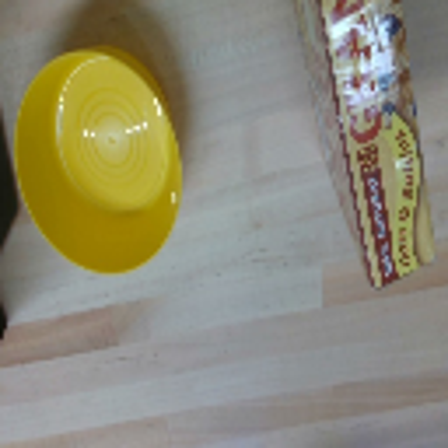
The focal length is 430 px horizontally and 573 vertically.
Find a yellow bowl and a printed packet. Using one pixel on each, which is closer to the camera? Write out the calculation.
Yellow bowl: at (96, 162), depth ≈ 34.9 cm
Printed packet: at (372, 131), depth ≈ 21.8 cm
Comparison: 21.8 < 34.9
Closer: printed packet
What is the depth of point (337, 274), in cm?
39.0
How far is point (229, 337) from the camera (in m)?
0.417
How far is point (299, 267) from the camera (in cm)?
38.7
